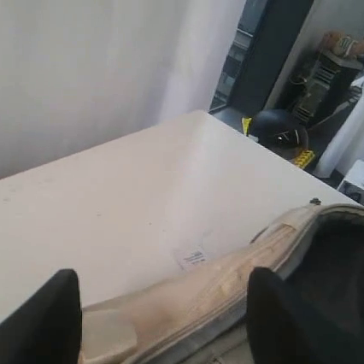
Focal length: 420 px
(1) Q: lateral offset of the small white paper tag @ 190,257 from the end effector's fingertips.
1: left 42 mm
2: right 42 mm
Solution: 2
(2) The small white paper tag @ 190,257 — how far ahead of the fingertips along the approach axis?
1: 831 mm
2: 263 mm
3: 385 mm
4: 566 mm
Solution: 3
